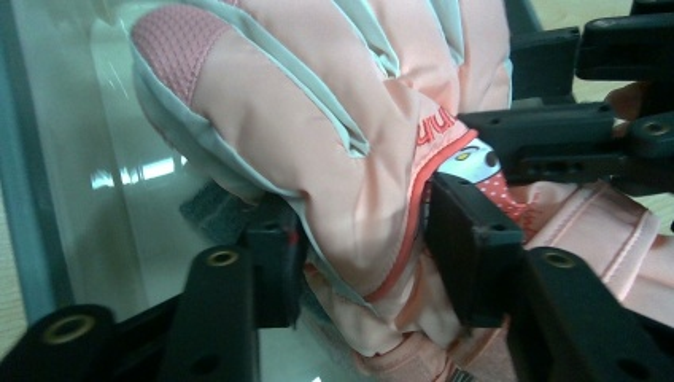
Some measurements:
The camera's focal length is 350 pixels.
Prompt: Please report the distance between the lens and pixel column 457, row 128.
A) 0.067 m B) 0.046 m C) 0.100 m
Response: C

Prompt: Estimate the true distance between pixel column 536, row 112 and pixel column 457, row 128.
A) 0.045 m B) 0.089 m C) 0.022 m
Response: C

Prompt: Could you estimate how far pixel column 401, row 336 is from the camera?
A) 0.151 m B) 0.106 m
Response: B

Prompt: Which one is closer to the lens, pixel column 37, row 271 or pixel column 569, row 239, in this image?
A) pixel column 37, row 271 B) pixel column 569, row 239
Response: A

Prompt: Give me the depth of pixel column 496, row 75.
A) 0.120 m B) 0.238 m
Response: A

Prompt: Tell which is farther away: pixel column 536, row 112 or pixel column 479, row 242.
A) pixel column 536, row 112 B) pixel column 479, row 242
Response: A

